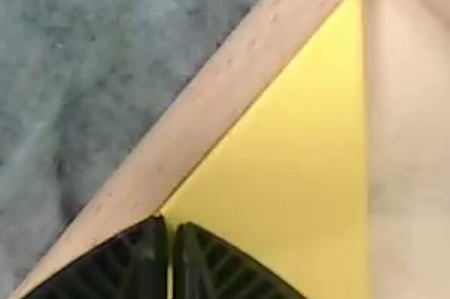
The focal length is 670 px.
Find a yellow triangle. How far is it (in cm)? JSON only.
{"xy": [279, 189], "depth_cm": 13.7}
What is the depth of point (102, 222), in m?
0.142
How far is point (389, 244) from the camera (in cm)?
14.4
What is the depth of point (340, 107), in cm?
13.1
